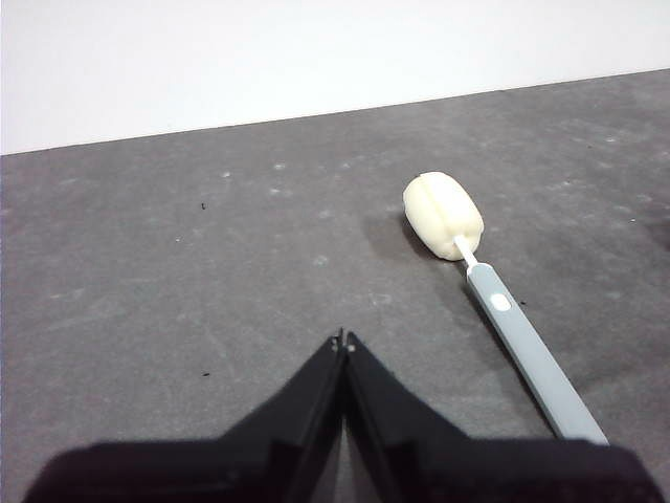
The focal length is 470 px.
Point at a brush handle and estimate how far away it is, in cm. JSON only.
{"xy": [571, 419], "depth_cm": 23.8}
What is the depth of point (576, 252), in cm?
38.9
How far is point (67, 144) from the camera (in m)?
0.689
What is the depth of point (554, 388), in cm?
25.1
